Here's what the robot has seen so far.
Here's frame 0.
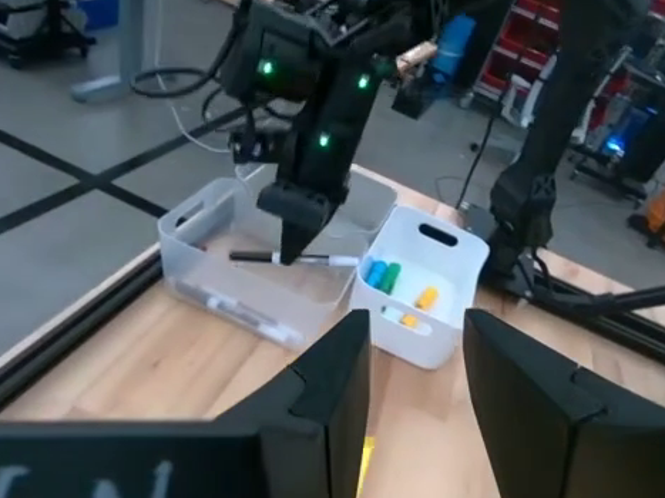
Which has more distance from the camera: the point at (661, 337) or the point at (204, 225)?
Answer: The point at (661, 337)
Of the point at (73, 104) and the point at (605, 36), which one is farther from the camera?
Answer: The point at (73, 104)
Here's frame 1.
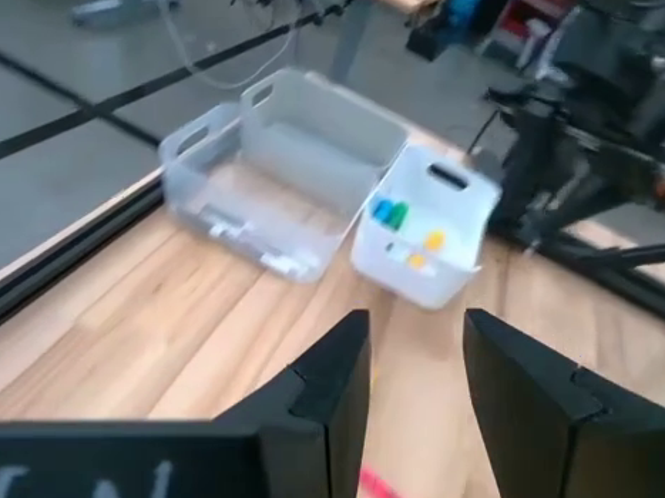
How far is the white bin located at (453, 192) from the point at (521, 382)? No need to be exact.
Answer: 0.56 m
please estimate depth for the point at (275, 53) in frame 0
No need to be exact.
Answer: 0.36 m
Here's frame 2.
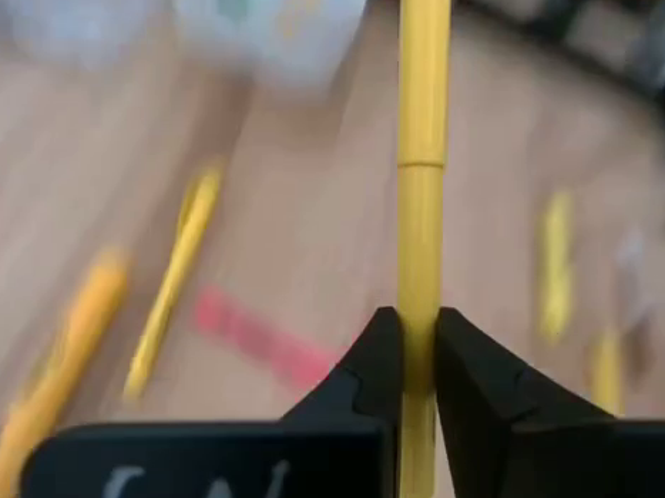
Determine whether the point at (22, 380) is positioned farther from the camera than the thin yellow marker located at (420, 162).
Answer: Yep
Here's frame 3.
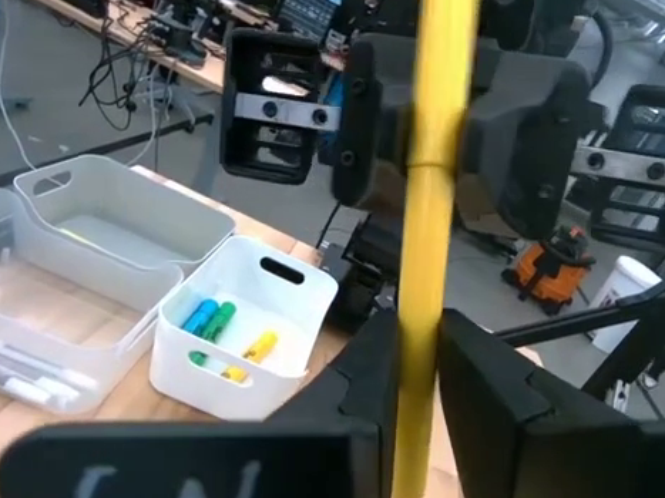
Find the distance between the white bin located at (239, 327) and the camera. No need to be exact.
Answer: 0.53 m
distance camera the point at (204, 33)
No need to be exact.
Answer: 2.21 m
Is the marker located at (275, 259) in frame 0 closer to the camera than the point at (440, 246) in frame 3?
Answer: Nope
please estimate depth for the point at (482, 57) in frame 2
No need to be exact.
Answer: 0.50 m
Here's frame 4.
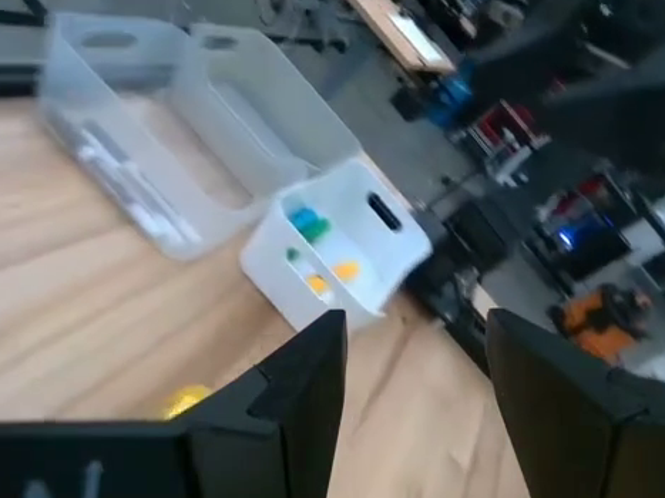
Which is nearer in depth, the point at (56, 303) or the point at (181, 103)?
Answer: The point at (56, 303)
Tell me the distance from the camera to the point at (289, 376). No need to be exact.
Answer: 0.07 m
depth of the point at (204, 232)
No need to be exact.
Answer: 0.37 m
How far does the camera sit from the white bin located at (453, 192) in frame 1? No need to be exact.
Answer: 0.60 m
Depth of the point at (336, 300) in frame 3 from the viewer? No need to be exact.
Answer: 0.61 m
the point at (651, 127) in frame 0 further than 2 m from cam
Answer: Yep
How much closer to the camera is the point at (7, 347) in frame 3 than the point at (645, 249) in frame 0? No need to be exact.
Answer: 2.55 m
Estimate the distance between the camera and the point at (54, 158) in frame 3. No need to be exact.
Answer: 2.33 m
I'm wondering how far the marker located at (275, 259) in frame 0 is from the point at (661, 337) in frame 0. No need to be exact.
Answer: 0.59 m
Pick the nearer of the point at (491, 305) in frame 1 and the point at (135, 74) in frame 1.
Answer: The point at (491, 305) in frame 1
